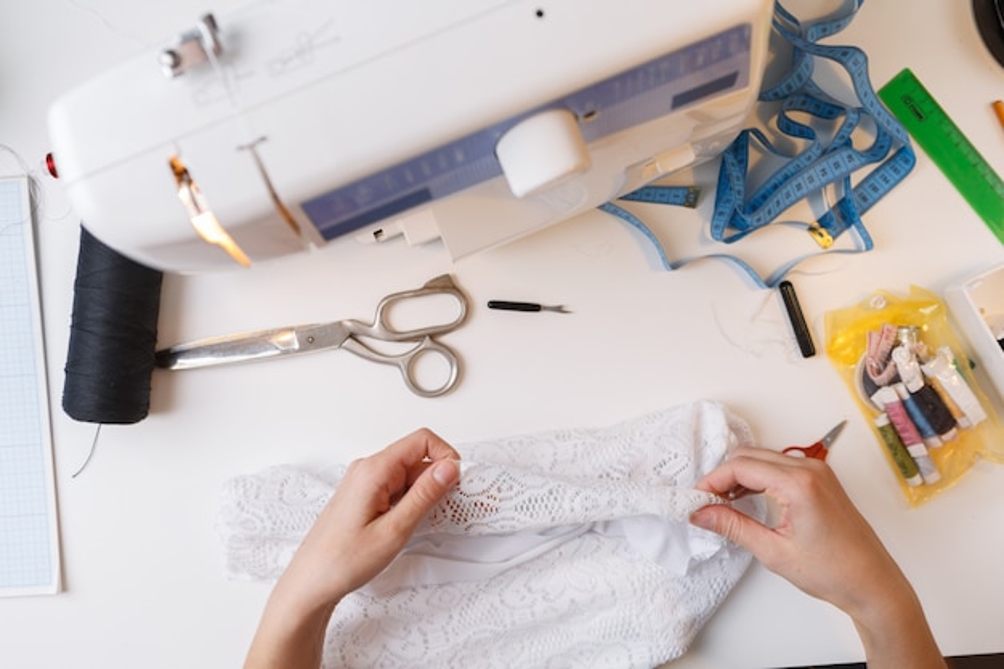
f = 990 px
Euclidean the silver scissors at 339,339–the black thread spool at 111,336: 16 cm
the green thread spool at 898,451 distance from the scissors blade at 252,345: 50 cm
the scissors blade at 252,345 distance to camera: 75 cm
the silver scissors at 339,339 camera depth: 76 cm
distance pixel 923,453 to pixel 788,4: 36 cm
the black thread spool at 111,336 depth value: 72 cm
range to the green thread spool at 898,451: 76 cm
pixel 647,39 or pixel 788,4 in front: pixel 647,39
